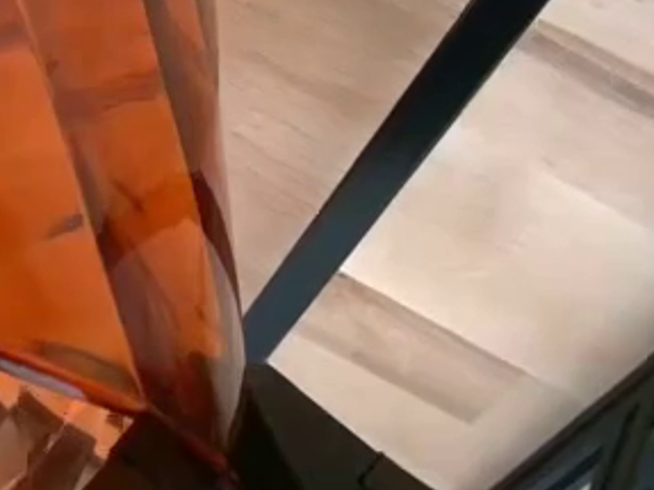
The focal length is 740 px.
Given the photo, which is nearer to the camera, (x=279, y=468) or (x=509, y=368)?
(x=279, y=468)

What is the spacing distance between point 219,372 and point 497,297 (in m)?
0.307

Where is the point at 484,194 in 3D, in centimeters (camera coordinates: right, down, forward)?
(6.8, -2.3, 36.0)

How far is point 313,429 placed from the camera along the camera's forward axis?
0.272ft

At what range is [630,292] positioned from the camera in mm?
381

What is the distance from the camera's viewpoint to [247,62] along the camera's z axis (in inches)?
7.19

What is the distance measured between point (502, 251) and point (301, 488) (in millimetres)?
314

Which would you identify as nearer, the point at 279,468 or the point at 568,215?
the point at 279,468

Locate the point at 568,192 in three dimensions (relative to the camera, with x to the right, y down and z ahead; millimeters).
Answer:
(103, -23, 357)

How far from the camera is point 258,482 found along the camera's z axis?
86 millimetres

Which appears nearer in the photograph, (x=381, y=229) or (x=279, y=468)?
(x=279, y=468)

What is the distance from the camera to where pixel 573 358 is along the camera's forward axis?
0.402 metres

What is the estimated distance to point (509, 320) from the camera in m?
0.393

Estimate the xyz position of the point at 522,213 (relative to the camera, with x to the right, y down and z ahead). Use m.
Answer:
(0.086, -0.014, 0.363)

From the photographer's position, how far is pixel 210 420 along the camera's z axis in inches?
3.33

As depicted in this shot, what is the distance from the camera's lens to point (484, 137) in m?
0.346

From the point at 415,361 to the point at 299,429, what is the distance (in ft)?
1.094

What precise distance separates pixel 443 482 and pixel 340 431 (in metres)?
0.394

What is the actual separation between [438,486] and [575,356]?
117mm

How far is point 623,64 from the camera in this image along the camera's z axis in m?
0.329

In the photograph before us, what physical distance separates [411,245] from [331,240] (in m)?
0.203
